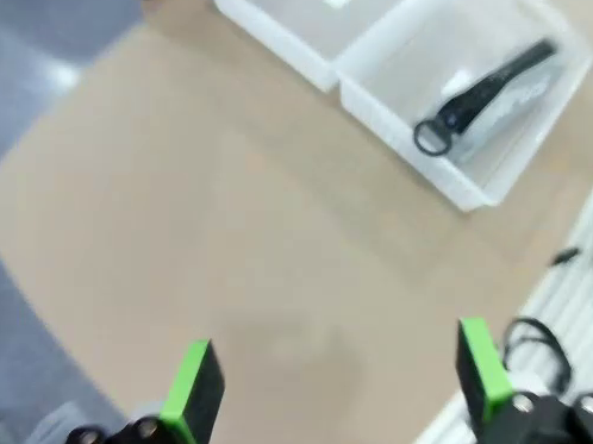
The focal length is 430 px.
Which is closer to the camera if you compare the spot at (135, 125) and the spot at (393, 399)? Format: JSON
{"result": "spot at (393, 399)"}
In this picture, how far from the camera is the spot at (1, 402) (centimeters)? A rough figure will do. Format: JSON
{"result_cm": 123}
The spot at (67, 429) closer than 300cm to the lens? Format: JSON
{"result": true}
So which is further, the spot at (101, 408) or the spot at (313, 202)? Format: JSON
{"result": "spot at (101, 408)"}
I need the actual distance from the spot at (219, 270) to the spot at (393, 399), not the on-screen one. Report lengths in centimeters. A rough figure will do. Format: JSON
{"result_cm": 23}
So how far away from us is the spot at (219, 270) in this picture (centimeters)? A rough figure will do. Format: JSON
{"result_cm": 45}
